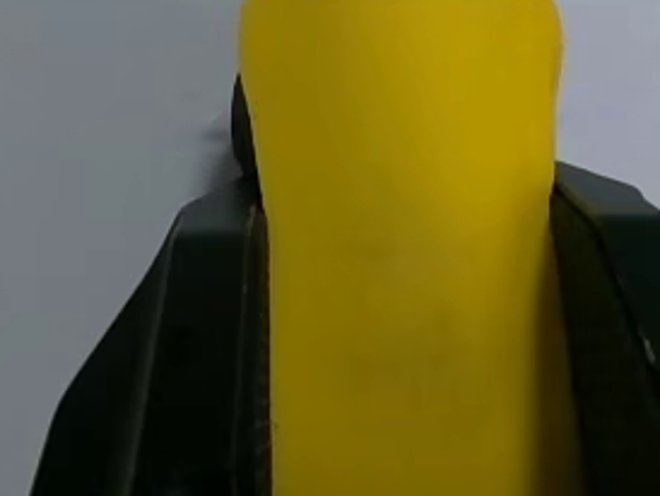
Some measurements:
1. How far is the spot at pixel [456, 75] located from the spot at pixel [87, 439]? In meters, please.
0.050 metres
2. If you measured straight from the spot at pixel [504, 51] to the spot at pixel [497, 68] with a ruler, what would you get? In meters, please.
0.002 metres
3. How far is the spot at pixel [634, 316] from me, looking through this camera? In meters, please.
0.073 metres
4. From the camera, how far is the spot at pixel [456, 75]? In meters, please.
0.093 metres
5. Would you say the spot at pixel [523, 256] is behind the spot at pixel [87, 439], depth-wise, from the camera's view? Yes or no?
yes
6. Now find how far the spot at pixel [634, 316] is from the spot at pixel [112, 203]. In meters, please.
0.057 metres
